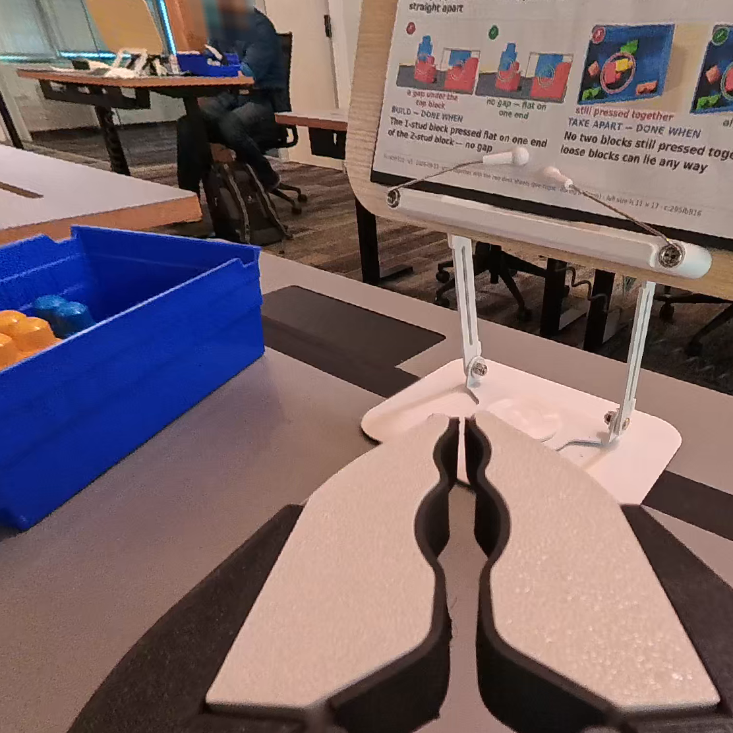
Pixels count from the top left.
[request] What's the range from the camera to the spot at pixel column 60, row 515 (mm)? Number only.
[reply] 378
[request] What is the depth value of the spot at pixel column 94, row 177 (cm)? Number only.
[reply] 108.4
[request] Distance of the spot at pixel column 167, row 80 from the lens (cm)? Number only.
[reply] 317.6
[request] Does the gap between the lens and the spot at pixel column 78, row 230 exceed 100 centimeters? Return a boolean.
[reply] False
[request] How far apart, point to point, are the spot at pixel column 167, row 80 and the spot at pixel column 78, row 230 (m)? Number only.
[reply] 2.919
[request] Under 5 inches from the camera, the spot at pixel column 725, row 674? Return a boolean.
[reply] True
